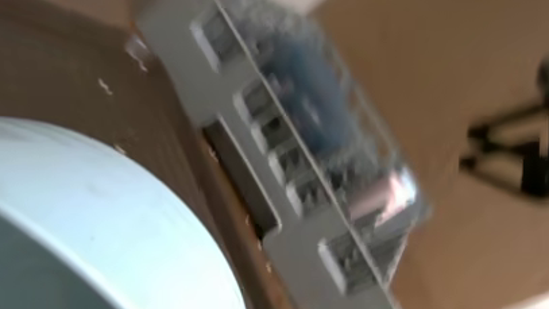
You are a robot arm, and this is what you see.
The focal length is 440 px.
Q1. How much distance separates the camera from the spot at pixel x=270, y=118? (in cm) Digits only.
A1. 49.0

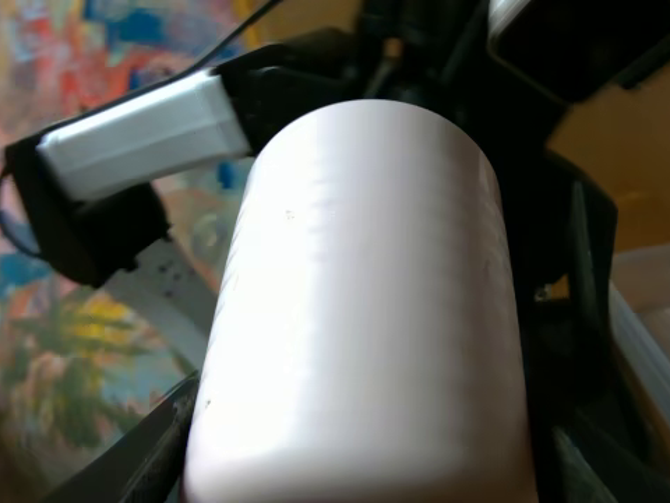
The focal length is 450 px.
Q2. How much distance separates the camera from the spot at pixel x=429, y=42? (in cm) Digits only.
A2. 21.0

